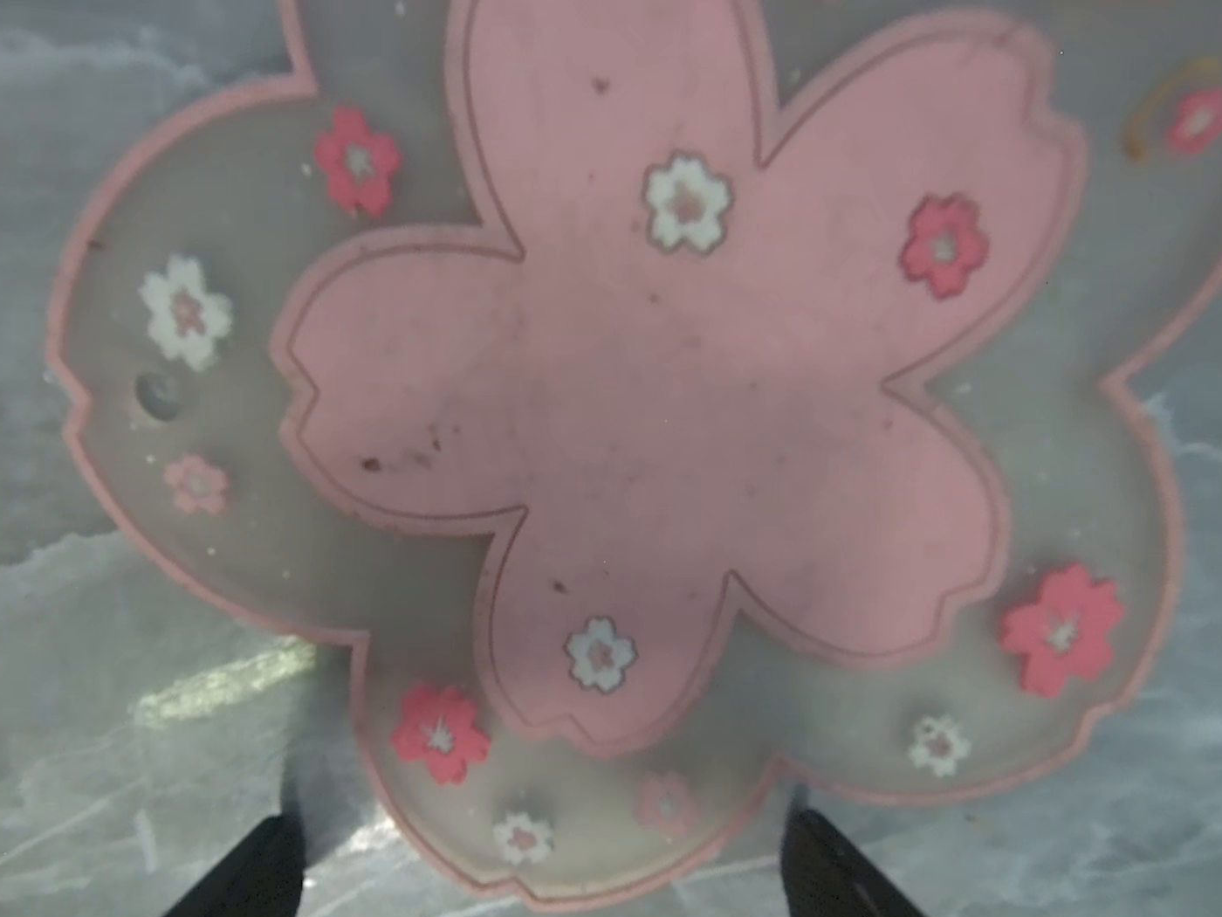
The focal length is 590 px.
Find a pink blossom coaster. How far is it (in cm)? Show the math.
Pixel: (587, 336)
Endpoints: (77, 454), (1164, 454)
Size in pixels = 1164 − 77 = 1087 px
True size ≈ 14.9 cm
Depth = focal length × true size / size in pixels = 590 × 14.9 / 1087 = 8.1 cm
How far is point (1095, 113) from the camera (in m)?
0.070
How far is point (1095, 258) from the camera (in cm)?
7.4
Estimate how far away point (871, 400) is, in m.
0.078
